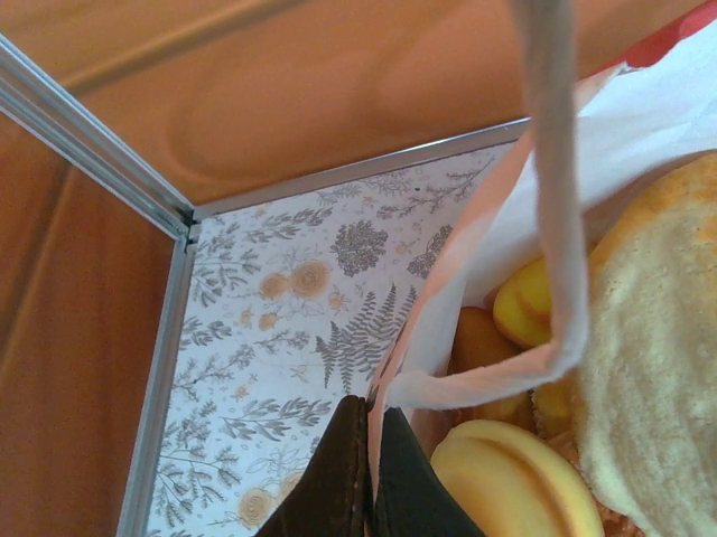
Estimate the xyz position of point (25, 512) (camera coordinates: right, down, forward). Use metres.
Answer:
(-0.272, 0.200, 0.353)

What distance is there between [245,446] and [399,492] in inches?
14.20

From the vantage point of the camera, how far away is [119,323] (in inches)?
18.73

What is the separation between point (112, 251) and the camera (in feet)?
1.600

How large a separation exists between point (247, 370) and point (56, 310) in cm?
19.0

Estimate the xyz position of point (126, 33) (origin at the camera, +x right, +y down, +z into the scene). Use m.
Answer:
(-0.202, -0.203, 0.374)

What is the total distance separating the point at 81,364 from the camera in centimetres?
42.3

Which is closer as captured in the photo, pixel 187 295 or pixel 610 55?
pixel 610 55

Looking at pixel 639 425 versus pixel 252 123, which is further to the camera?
pixel 252 123

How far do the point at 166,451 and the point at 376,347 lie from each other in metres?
0.221

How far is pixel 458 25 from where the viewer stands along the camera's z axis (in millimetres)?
378

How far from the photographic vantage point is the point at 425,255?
0.406 meters

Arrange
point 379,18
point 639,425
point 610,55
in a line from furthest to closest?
1. point 610,55
2. point 379,18
3. point 639,425

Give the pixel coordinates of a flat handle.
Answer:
(555, 168)

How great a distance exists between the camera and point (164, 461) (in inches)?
15.69

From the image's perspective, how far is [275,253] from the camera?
468 mm

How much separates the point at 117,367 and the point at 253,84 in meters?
0.326

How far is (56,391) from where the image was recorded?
395 mm
